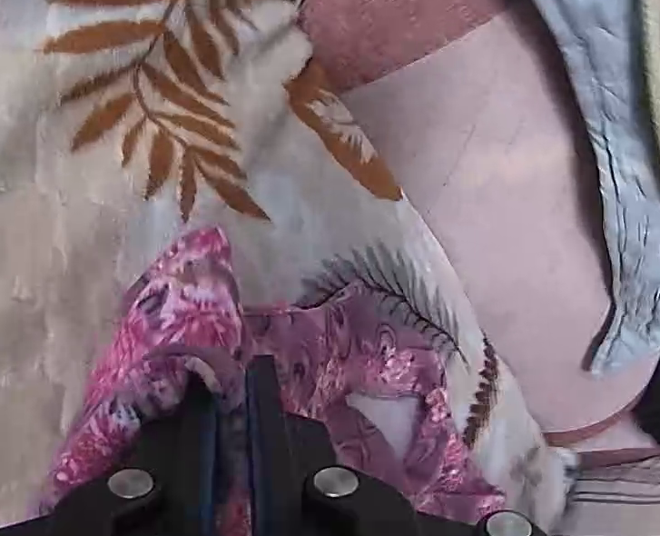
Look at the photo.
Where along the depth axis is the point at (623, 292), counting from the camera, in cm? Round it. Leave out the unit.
47
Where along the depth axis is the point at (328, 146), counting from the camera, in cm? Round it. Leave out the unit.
32
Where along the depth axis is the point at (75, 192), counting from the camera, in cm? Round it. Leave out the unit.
16
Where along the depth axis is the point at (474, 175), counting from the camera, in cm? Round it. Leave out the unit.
44
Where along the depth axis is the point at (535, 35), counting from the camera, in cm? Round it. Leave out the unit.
34
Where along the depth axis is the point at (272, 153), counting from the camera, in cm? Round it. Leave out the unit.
26
